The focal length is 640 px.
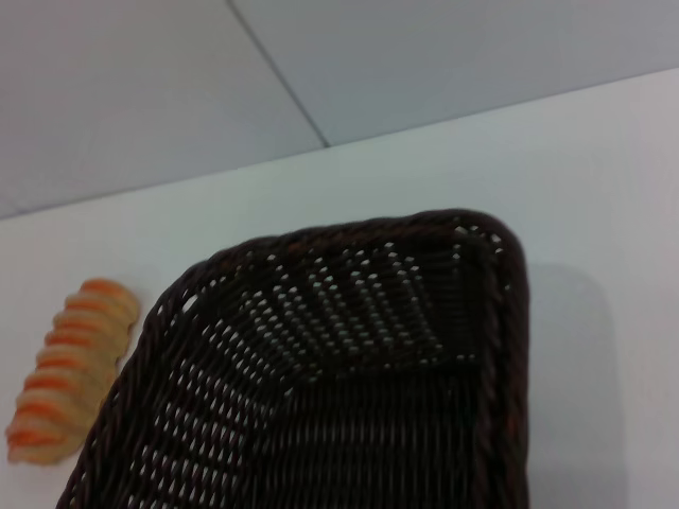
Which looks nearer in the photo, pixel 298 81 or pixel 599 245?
pixel 599 245

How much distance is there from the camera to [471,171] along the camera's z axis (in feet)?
1.411

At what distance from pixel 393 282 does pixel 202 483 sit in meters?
0.141

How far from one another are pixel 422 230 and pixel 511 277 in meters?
0.049

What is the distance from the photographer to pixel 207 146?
554mm

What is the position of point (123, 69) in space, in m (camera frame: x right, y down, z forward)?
(-0.170, -0.143, 0.495)

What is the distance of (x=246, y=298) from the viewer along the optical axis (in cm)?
33.6

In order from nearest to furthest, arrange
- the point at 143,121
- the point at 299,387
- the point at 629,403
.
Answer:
1. the point at 629,403
2. the point at 299,387
3. the point at 143,121

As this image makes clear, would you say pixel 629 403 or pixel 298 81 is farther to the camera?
pixel 298 81

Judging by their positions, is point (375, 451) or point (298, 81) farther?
point (298, 81)

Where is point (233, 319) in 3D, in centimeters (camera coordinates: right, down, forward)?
(-6.0, 3.4, 34.3)

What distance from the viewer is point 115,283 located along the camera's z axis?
49.5 centimetres

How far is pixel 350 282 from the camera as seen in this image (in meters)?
0.313

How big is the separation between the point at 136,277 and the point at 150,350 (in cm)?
24.0

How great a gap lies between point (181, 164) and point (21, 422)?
258mm

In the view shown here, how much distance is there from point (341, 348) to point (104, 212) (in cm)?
37.7

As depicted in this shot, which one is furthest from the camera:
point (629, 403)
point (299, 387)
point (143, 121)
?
point (143, 121)

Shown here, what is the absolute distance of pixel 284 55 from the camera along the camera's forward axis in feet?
1.477

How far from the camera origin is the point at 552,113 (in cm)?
42.7

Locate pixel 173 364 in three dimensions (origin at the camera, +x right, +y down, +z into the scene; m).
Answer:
(-0.087, 0.054, 0.324)

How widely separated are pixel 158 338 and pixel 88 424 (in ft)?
0.518

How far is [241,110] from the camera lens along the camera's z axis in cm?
50.7

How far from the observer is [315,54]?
1.456 ft
